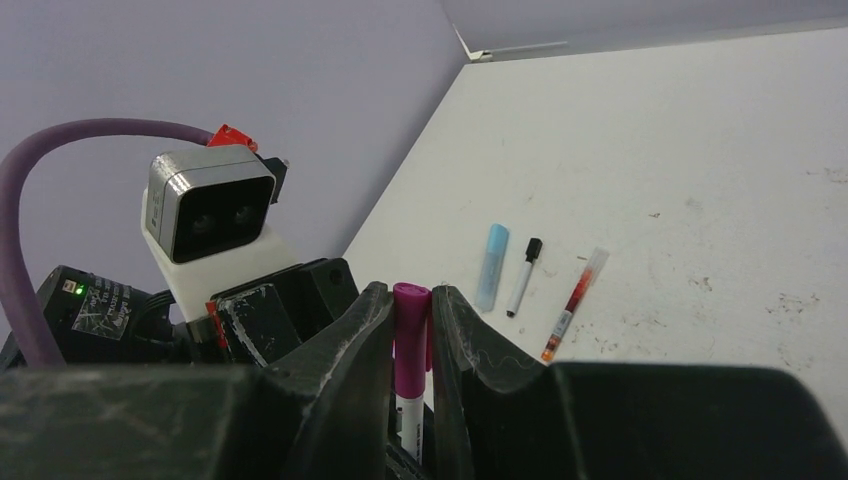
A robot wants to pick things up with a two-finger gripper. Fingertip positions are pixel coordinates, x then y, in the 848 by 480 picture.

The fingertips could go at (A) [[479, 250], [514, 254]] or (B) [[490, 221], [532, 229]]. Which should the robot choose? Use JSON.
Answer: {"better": "A", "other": "slips"}

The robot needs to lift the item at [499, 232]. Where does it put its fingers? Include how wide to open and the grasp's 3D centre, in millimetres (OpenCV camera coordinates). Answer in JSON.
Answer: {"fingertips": [[480, 265], [507, 264]], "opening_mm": 38, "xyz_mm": [94, 33, 562]}

